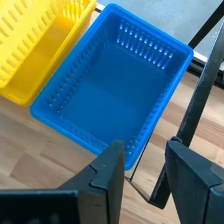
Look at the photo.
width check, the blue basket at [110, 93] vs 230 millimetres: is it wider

no

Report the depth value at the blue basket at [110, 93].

~28.5 centimetres

